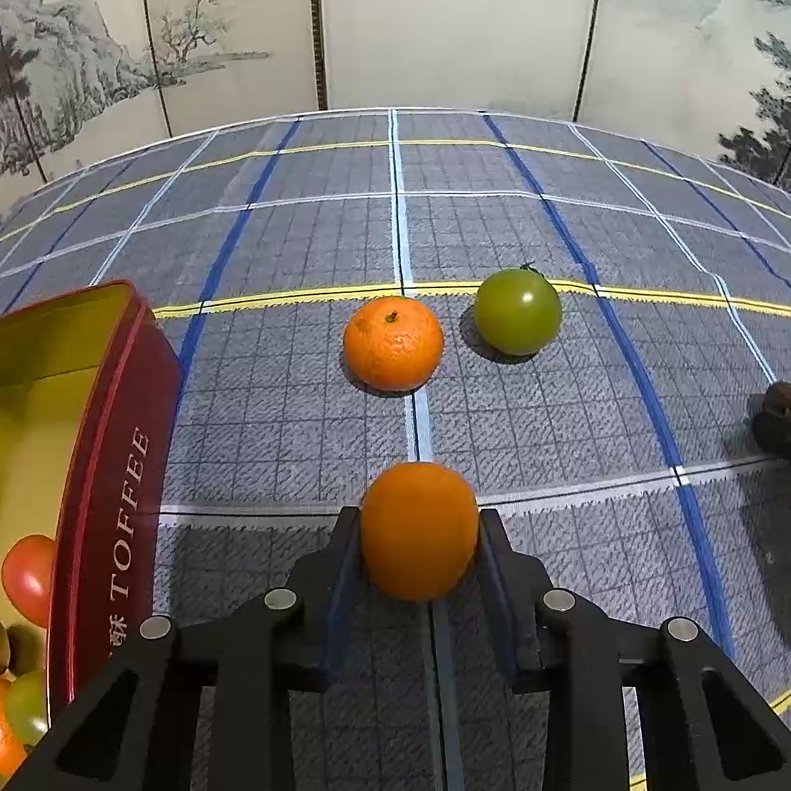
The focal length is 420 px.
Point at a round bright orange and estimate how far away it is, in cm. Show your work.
Pixel: (394, 340)
Edge pixels: (343, 344), (443, 344)
Span in the image = 443 - 343 = 100 px
Actual span ~ 3.7 cm
Distance from the camera = focal length * actual span / span in the image = 420 * 3.7 / 100 = 15.5 cm
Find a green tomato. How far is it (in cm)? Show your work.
Pixel: (519, 312)
Edge pixels: (498, 271), (537, 350)
Span in the image = sqrt((537 - 498)**2 + (350 - 271)**2) = 88 px
Actual span ~ 3.5 cm
Distance from the camera = focal length * actual span / span in the image = 420 * 3.5 / 88 = 16.7 cm
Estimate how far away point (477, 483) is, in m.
0.14
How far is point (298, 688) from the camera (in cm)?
6.4
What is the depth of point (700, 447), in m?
0.15
